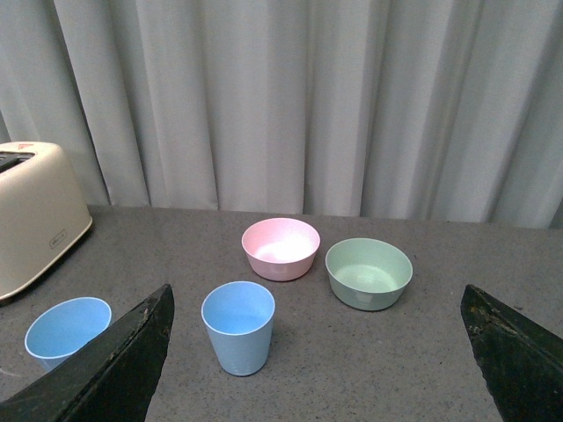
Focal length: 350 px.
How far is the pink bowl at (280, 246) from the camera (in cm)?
53.7
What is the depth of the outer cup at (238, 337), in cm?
37.2
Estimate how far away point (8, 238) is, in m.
0.46
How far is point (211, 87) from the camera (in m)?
0.59
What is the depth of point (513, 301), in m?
0.48
